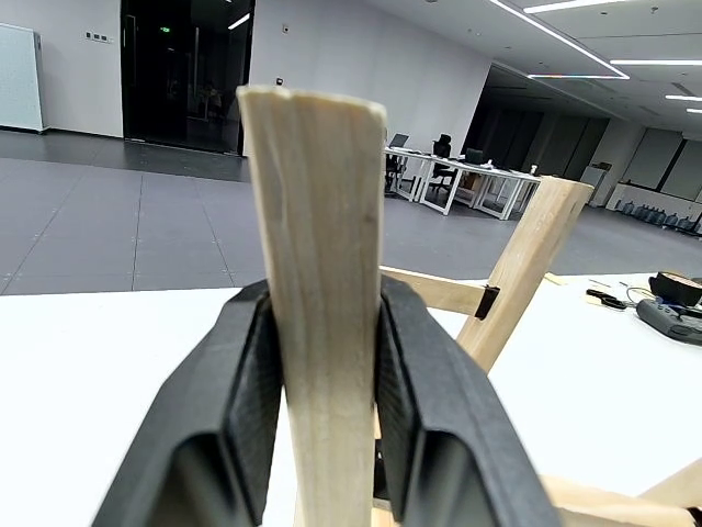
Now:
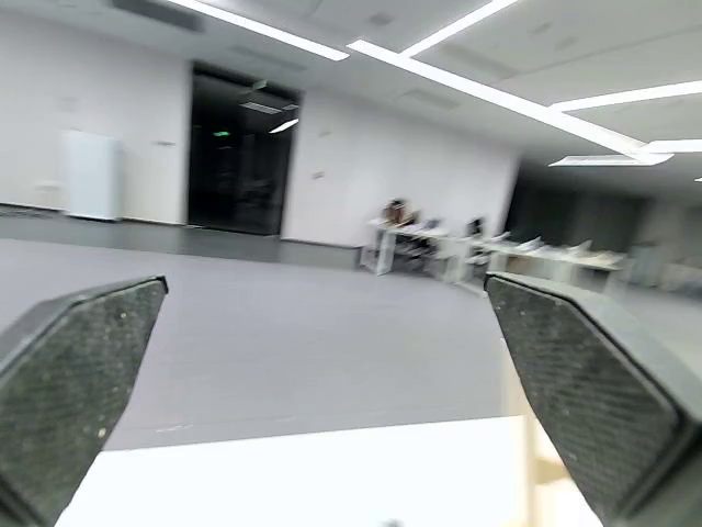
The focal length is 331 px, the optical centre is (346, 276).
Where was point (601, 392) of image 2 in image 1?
on the gripper
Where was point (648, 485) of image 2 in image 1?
on the gripper
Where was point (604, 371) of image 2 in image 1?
on the gripper
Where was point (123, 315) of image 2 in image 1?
moved
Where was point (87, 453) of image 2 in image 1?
on the gripper
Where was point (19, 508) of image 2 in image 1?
on the gripper
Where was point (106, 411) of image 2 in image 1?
on the gripper
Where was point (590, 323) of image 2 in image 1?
on the gripper
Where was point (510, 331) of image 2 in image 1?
on the gripper
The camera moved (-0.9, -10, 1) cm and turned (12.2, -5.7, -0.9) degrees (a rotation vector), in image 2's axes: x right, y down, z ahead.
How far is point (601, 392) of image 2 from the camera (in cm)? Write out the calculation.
Match in image 1: it moves with the camera, so can't triangulate
Depth by eye: about 6.9 cm
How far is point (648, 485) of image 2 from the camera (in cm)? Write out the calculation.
Match in image 1: it moves with the camera, so can't triangulate
Depth by eye: about 6.3 cm
